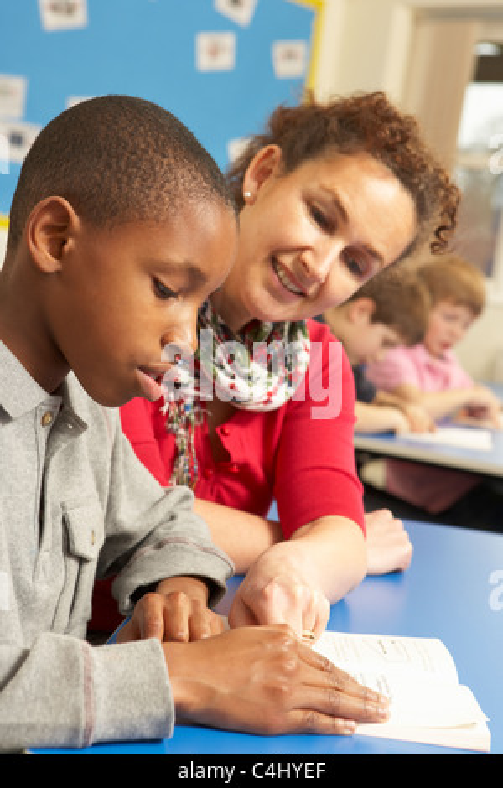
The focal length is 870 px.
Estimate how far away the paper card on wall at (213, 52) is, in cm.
361.5
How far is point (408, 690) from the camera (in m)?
0.872
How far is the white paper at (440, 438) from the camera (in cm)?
274.6
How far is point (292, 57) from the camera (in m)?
4.047
